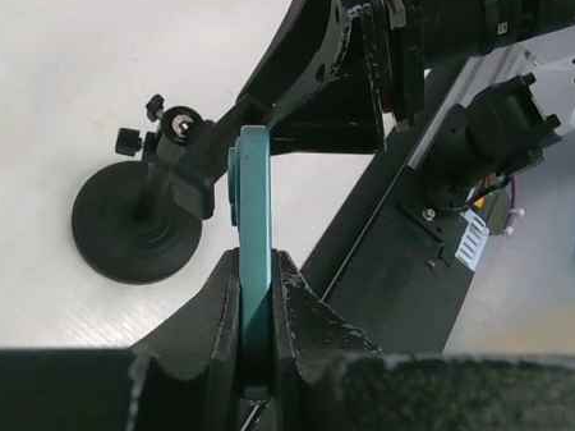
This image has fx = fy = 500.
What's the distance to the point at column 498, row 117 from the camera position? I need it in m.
0.496 metres

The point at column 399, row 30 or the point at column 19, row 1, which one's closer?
the point at column 399, row 30

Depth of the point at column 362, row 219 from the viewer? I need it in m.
0.542 metres

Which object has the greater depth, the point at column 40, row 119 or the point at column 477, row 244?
the point at column 477, row 244

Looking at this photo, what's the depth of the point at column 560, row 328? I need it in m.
0.598 metres

